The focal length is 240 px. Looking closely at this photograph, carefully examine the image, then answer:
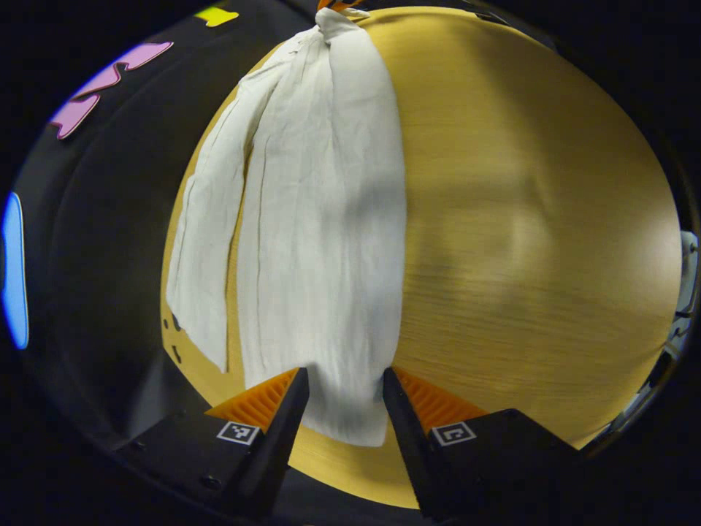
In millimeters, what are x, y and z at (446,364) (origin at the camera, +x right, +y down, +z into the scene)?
(54, 64, 113)

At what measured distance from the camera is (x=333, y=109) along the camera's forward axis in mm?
163

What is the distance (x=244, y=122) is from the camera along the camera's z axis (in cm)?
24.0

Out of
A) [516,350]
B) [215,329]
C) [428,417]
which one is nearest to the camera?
[428,417]

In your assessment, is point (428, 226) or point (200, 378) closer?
point (428, 226)

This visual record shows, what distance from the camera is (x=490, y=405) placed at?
94 millimetres

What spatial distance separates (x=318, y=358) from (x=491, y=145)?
0.645ft

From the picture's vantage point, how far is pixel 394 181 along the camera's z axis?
137mm

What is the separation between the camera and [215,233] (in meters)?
0.249

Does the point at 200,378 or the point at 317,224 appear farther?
the point at 200,378

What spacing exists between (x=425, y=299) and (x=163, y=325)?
543mm

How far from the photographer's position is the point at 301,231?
172mm

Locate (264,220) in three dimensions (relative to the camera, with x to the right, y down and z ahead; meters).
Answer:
(-0.078, -0.043, 0.199)

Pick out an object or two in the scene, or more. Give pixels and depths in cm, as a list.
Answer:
- table [525,234]: 9.7 cm

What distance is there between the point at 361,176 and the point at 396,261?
6.8 centimetres

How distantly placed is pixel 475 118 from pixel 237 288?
0.262 meters

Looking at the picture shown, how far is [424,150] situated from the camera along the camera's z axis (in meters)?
0.128

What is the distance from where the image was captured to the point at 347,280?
0.147 m
